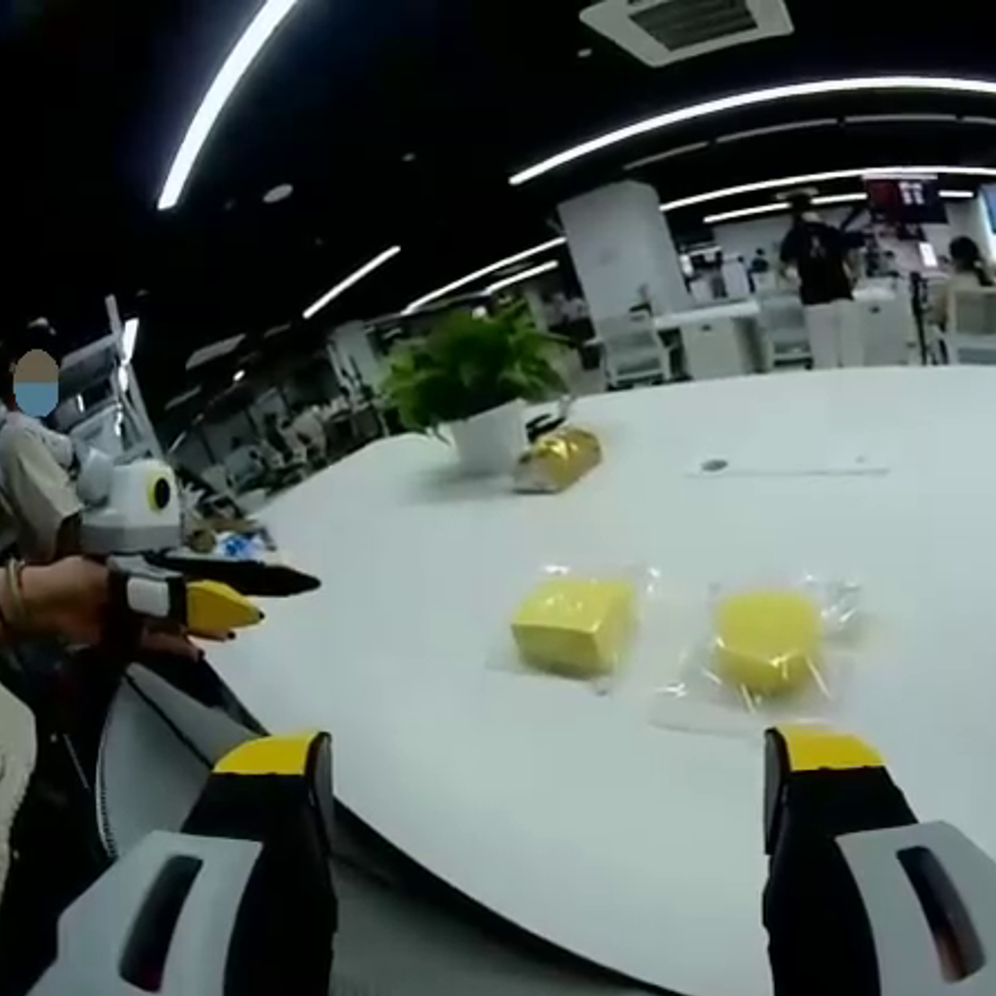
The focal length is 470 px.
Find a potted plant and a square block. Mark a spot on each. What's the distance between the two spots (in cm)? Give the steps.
Potted plant: pixel (480, 386), depth: about 83.3 cm
Square block: pixel (574, 625), depth: about 35.8 cm
Gap in the image plane: about 36.7 cm
Depth gap = 83.3 - 35.8 = 47.5 cm
Total distance = sqrt(gap in the image plane^2 + depth gap^2) = sqrt(36.7^2 + 47.5^2) = 60.0 cm
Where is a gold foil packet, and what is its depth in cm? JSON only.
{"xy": [558, 459], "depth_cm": 73.6}
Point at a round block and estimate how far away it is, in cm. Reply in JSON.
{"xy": [766, 641], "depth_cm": 28.3}
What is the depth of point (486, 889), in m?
0.215
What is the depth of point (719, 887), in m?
0.179
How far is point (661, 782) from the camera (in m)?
0.254
